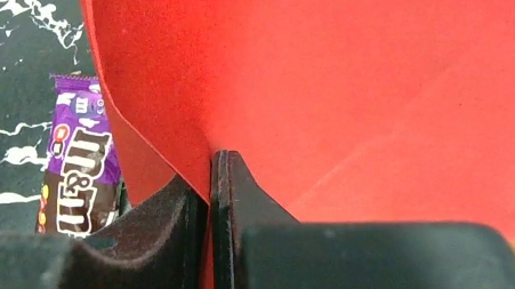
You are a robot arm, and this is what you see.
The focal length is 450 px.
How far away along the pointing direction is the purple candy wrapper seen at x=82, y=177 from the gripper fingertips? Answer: Approx. 53 mm.
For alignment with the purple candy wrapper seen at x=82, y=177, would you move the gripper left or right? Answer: The purple candy wrapper seen at x=82, y=177? left.
